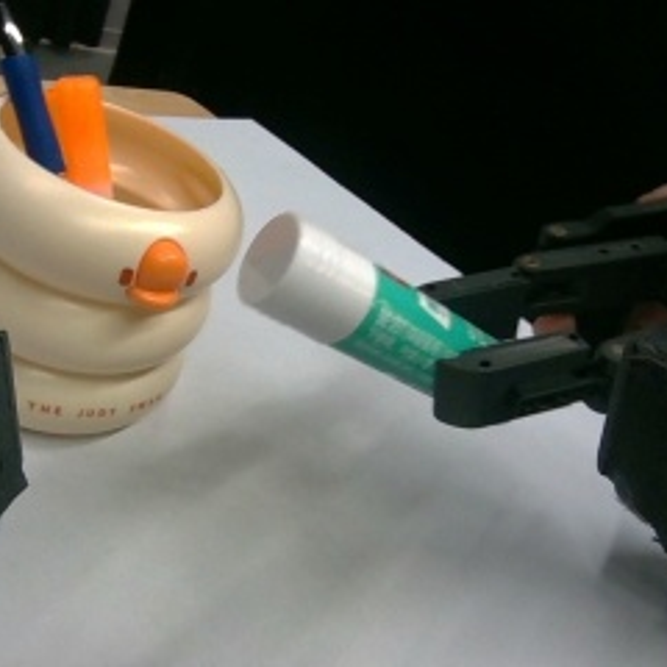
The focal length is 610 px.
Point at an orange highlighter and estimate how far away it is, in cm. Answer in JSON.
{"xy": [73, 93], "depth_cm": 20.4}
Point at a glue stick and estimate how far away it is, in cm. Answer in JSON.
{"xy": [312, 284], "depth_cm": 14.1}
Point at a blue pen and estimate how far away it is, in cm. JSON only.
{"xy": [20, 73], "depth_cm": 19.4}
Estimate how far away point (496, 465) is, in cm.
33.6
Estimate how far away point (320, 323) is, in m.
0.147
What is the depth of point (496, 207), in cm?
102.7
